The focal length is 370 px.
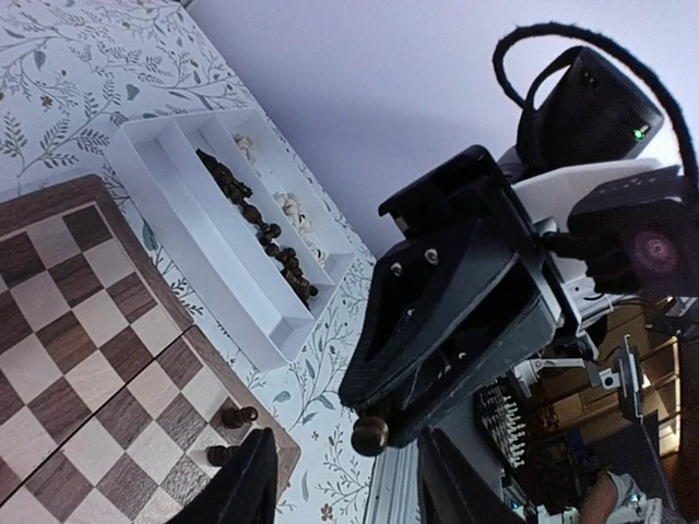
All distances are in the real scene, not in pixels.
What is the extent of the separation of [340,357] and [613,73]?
408 mm

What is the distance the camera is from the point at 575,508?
0.762m

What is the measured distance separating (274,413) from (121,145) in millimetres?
277

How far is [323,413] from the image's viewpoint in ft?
1.229

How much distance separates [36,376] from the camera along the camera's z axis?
0.485ft

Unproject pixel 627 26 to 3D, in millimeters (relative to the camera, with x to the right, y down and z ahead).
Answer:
(505, -413, 447)

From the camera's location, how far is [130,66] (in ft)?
1.172

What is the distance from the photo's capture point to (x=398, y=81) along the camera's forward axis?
595mm

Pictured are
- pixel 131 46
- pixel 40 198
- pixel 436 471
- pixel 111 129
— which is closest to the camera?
pixel 436 471

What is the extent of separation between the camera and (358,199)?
0.709m

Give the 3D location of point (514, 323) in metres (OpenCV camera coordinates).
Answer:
(0.063, 0.025, 0.127)

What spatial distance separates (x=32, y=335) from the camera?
0.511ft

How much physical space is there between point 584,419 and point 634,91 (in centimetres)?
430.0

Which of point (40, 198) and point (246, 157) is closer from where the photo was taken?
point (40, 198)

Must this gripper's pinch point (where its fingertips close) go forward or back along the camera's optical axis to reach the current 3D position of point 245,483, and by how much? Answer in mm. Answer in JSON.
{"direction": "back", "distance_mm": 26}

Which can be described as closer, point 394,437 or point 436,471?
point 436,471

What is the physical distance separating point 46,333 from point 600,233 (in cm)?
26.8

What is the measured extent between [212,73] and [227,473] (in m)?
0.587

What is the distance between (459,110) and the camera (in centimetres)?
59.9

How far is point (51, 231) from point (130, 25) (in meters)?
0.371

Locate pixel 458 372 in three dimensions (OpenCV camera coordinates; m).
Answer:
(0.038, 0.040, 0.120)

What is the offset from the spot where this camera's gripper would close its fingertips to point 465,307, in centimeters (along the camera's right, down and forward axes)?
(4.0, -3.5, 2.8)

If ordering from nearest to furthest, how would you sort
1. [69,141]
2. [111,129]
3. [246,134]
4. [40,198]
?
[40,198]
[69,141]
[111,129]
[246,134]

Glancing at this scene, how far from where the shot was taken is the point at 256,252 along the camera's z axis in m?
0.374

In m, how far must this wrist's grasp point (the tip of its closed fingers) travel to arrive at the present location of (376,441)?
0.014

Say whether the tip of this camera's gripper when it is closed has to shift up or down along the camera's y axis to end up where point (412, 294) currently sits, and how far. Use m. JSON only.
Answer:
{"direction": "up", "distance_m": 0.035}

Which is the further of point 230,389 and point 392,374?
point 230,389
